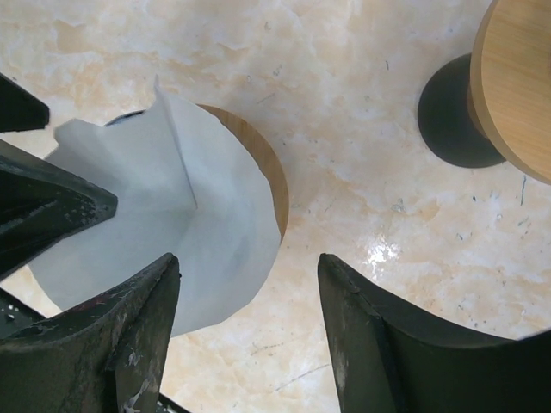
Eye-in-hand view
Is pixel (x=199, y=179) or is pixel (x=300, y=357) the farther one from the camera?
Pixel (x=300, y=357).
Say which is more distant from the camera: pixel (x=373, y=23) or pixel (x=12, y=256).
It would be pixel (x=373, y=23).
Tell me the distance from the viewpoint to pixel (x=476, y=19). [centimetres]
About 30.6 cm.
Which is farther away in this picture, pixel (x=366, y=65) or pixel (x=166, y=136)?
I think pixel (x=366, y=65).
